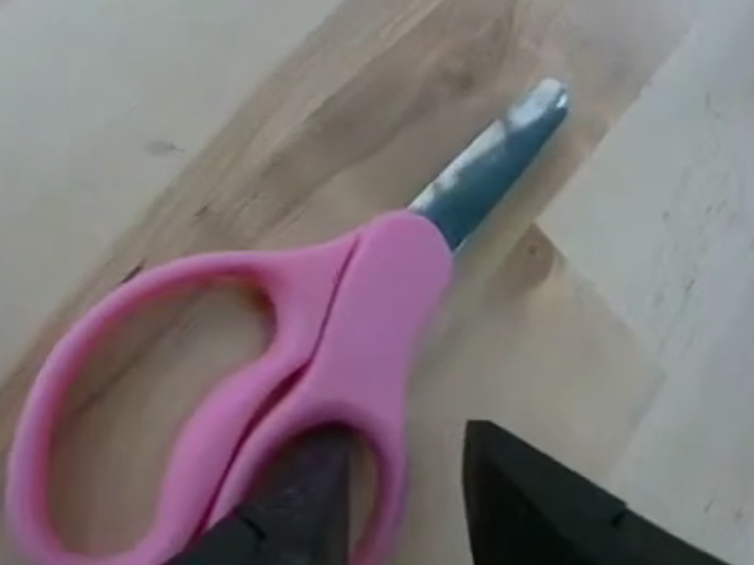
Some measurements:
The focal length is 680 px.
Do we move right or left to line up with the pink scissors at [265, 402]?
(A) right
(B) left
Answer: B
